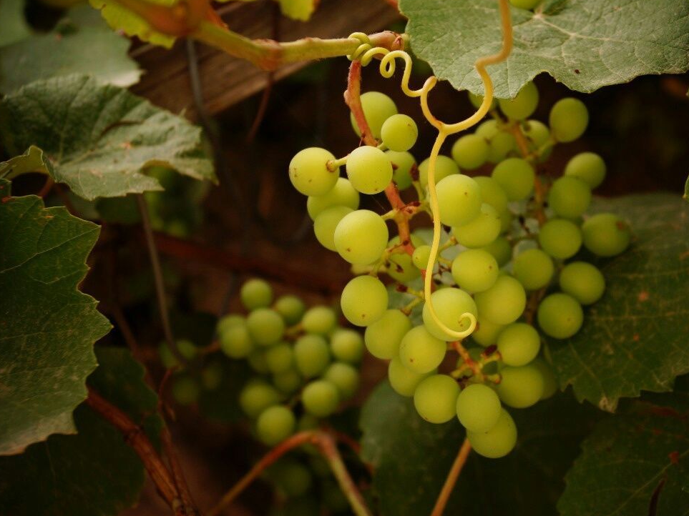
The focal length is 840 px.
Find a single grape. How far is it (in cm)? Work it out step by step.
Position in the image: (360, 237)
Edges: (349, 261), (373, 211)
Size in pixels = √((373 - 349)² + (261 - 211)²) = 55 px
Actual size ≈ 1.4 cm
Depth = focal length · actual size / size in pixels = 840 · 1.4 / 55 = 21.4 cm
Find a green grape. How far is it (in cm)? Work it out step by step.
Position in the image: (448, 312)
Edges: (431, 333), (467, 294)
Size in pixels = √((467 - 431)² + (333 - 294)²) = 53 px
Actual size ≈ 1.4 cm
Depth = focal length · actual size / size in pixels = 840 · 1.4 / 53 = 22.2 cm
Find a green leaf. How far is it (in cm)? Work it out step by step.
Position in the image: (643, 309)
Edges: (608, 410), (680, 198)
Size in pixels = √((680 - 608)² + (410 - 198)²) = 224 px
Actual size ≈ 6.6 cm
Depth = focal length · actual size / size in pixels = 840 · 6.6 / 224 = 24.8 cm
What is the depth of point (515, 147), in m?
0.26
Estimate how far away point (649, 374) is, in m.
0.24
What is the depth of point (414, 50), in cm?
21.3
